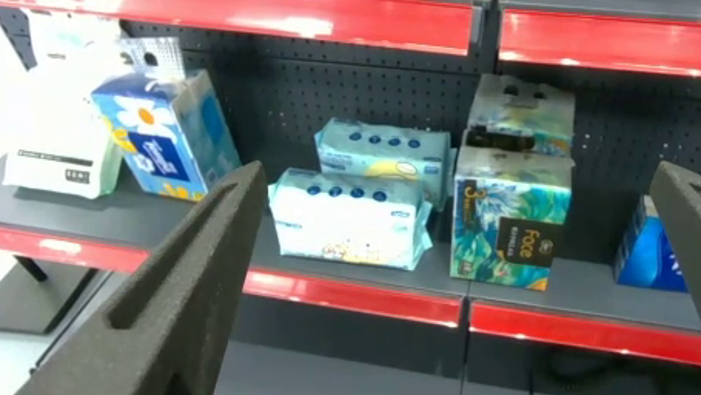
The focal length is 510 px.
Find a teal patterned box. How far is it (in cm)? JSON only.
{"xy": [512, 196], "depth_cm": 58.8}
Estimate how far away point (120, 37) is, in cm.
75.7
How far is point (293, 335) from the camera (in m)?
1.039
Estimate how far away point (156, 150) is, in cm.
74.6
